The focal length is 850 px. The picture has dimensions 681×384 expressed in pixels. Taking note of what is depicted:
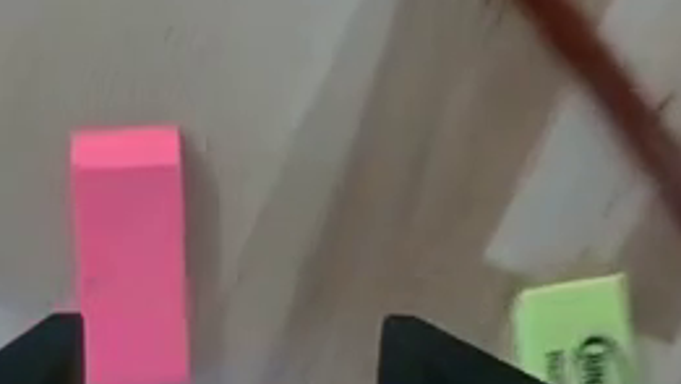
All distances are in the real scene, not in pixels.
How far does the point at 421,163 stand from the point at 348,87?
0.021m

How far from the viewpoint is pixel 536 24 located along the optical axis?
171mm

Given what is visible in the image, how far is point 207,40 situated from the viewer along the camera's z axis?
15.8cm

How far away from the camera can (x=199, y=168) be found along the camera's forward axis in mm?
161

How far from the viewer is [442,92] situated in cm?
16.9

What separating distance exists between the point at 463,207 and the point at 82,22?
0.268 ft

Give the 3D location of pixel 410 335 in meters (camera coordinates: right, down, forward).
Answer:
(0.008, 0.017, 0.102)

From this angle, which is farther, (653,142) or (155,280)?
(653,142)

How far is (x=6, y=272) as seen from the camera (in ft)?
0.509

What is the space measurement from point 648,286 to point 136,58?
0.365 feet

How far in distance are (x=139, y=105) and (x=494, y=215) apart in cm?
7.3

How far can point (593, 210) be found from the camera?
17.9 cm

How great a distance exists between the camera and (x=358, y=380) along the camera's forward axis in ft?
0.568

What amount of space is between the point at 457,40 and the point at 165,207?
0.064m

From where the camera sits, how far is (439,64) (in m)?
0.169

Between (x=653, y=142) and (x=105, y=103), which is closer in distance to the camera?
(x=105, y=103)

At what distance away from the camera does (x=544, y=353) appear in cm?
17.7

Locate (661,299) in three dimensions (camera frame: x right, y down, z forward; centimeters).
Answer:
(6.3, 2.2, 18.5)

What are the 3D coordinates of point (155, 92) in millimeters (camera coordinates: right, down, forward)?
(-35, -19, 157)

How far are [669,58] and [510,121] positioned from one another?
3.3cm
